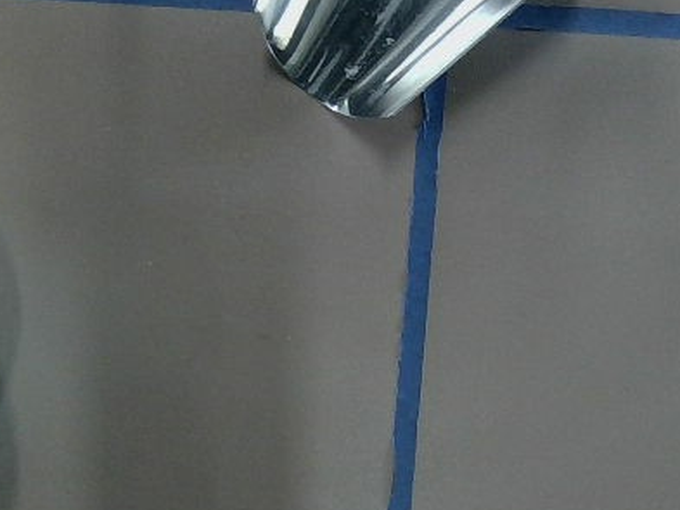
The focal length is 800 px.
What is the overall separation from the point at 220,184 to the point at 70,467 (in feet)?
0.460

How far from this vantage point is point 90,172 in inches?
13.33

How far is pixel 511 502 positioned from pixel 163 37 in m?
0.242

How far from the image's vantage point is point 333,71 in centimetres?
31.4

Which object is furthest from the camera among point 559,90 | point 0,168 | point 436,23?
point 0,168

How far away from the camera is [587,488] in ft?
1.094

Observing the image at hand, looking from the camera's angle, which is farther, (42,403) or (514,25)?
(42,403)

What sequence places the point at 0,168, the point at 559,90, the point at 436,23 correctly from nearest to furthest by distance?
the point at 436,23, the point at 559,90, the point at 0,168

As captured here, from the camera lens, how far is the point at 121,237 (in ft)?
1.115

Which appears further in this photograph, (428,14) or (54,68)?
(54,68)

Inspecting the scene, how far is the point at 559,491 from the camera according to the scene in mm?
334

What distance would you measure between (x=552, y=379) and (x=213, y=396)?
0.143 m

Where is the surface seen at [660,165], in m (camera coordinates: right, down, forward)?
(0.129, -0.036, 0.319)

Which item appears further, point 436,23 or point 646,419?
point 646,419

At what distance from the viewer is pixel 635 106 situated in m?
0.318

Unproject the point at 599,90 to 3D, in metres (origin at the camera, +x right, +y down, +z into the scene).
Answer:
(0.104, -0.066, 0.318)

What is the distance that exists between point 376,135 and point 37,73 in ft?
0.472

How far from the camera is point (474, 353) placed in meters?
0.332

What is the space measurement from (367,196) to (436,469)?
11.9cm

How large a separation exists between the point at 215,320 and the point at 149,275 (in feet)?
0.110

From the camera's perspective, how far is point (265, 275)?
33.6cm

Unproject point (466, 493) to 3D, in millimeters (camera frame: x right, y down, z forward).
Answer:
(53, 101, 338)

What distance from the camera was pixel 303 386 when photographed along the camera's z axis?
339mm
